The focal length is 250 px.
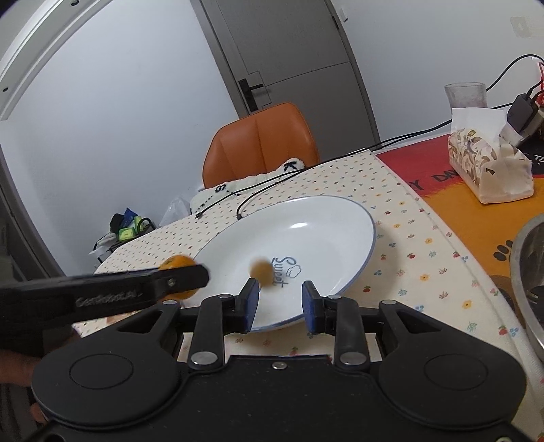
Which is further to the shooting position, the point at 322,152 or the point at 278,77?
the point at 322,152

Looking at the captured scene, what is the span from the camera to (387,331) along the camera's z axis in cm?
7.3

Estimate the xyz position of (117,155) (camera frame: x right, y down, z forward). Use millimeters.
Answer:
(-1286, -548, 1667)

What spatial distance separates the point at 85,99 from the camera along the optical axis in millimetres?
1424

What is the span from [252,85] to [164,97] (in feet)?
2.073

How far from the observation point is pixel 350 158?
0.510 meters

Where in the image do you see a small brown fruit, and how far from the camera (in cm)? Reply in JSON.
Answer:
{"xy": [261, 270], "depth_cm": 24.8}

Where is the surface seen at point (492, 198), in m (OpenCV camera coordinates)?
(0.248, -0.031, 0.218)

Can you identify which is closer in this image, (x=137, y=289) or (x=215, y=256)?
(x=137, y=289)

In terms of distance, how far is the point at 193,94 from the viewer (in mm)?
1513

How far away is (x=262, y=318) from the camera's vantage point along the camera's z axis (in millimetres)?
218

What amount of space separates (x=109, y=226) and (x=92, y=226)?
219 millimetres

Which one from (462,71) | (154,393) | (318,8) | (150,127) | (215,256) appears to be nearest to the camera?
(154,393)

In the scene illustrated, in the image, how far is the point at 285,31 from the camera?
1.327 metres

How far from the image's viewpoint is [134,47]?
1.296 metres

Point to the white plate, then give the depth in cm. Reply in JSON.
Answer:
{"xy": [340, 218], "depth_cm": 27.5}

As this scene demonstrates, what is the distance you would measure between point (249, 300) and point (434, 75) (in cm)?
107.1

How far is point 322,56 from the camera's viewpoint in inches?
55.59

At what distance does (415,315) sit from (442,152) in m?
0.436
